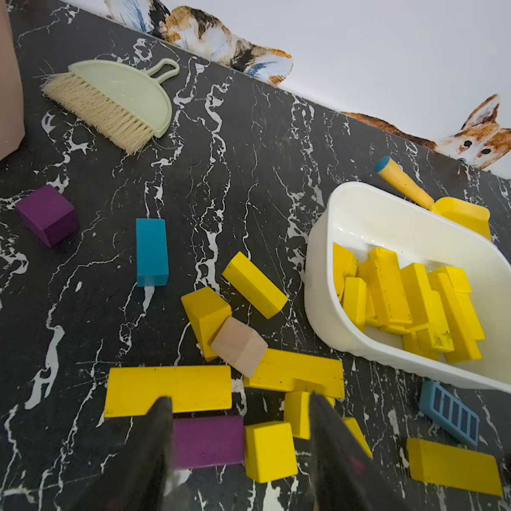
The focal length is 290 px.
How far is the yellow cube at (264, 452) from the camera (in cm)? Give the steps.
Physical size ~ 3.5 cm
Edges: (245, 456), (294, 448)
Size in pixels = sqrt((294 - 245)**2 + (456 - 448)**2) = 50 px
Depth = focal length * physical size / size in pixels = 290 * 3.5 / 50 = 20.3 cm
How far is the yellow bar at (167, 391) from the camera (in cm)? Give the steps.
Physical size ~ 8.9 cm
Edges: (106, 393), (231, 389)
Size in pixels = sqrt((231 - 106)**2 + (393 - 389)**2) = 125 px
Depth = focal length * physical size / size in pixels = 290 * 8.9 / 125 = 20.6 cm
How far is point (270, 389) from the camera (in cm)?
24.1
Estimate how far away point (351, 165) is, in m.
0.42
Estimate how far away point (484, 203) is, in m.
0.49
